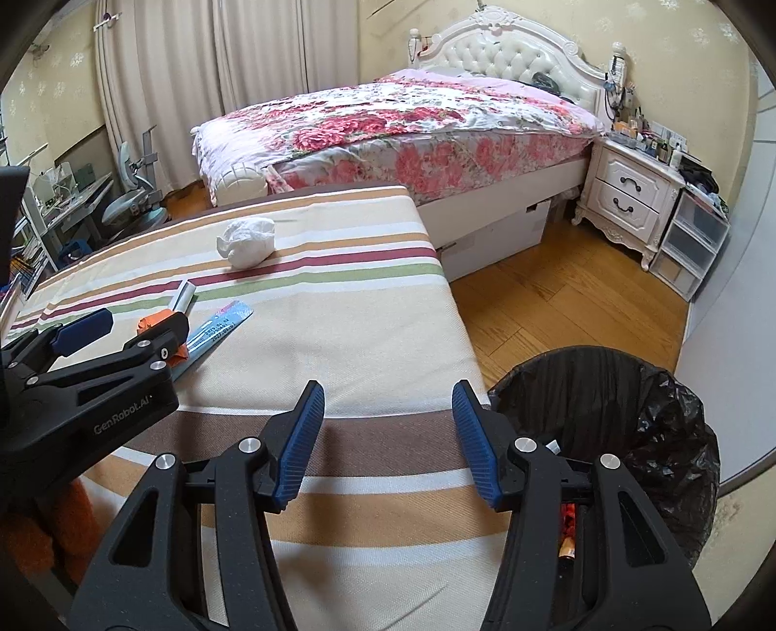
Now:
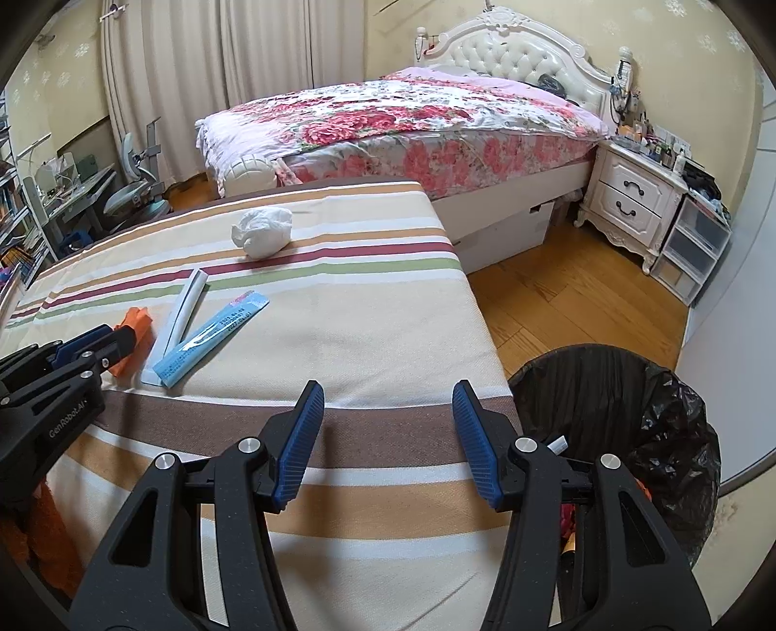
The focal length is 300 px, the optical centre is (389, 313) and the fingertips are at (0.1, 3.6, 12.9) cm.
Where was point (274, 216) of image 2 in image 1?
[256, 227]
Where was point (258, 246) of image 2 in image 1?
[242, 256]
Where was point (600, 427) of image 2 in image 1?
[594, 429]
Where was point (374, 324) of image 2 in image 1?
[351, 333]
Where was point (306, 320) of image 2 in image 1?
[286, 329]
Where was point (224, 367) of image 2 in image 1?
[208, 377]
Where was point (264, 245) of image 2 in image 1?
[247, 256]
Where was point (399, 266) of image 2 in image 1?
[380, 273]
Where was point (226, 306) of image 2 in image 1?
[212, 316]
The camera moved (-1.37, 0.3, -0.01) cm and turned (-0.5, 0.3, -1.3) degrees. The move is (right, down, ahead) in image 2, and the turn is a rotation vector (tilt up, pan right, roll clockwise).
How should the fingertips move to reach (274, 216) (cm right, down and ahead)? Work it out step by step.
Same point in image 1: (256, 227)
Lens distortion: too large to triangulate
Depth by eye ≈ 20.0 cm
Right of the camera ≈ -8.4 cm
Down from the camera ≈ -7.1 cm
From the fingertips = (right, down, depth) - fingertips = (-8.4, -7.1, 20.0) - (0.1, 3.6, 12.9) = (-8.5, -10.7, 7.1) cm
Between the fingers? no
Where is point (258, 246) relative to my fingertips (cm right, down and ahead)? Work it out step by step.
Same point in image 1: (242, 256)
Lens distortion: too large to triangulate
Depth by eye ≈ 20.1 cm
Right of the camera ≈ -9.6 cm
Down from the camera ≈ -4.9 cm
From the fingertips = (right, down, depth) - fingertips = (-9.6, -4.9, 20.1) - (0.1, 3.6, 12.9) = (-9.7, -8.5, 7.2) cm
Between the fingers? no
